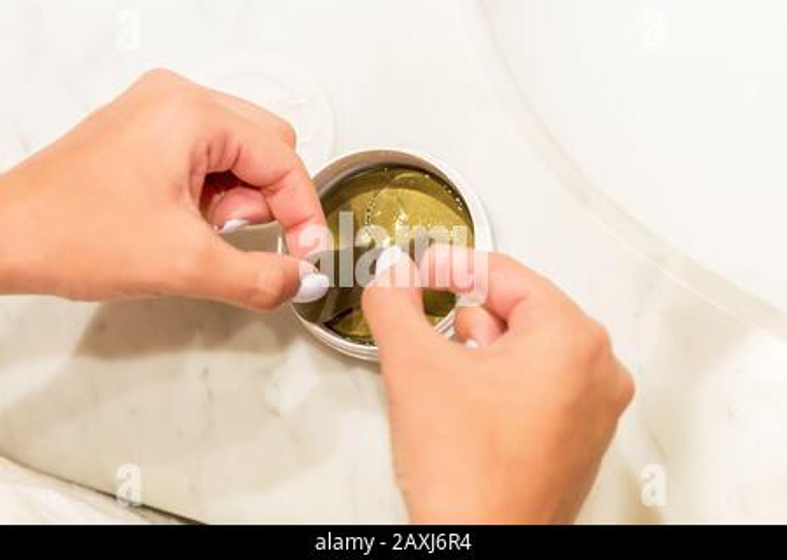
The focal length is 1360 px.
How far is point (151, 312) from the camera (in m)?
0.492
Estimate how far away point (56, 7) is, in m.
0.532
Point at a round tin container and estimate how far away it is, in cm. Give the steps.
Location: (410, 161)
Edge pixels: (354, 356), (417, 154)
Apparent size = √((417 - 354)² + (356 - 154)²) = 212 px
Actual size ≈ 7.4 cm
Depth = focal length × actual size / apparent size = 1360 × 7.4 / 212 = 47.5 cm
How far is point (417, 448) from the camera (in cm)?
38.4
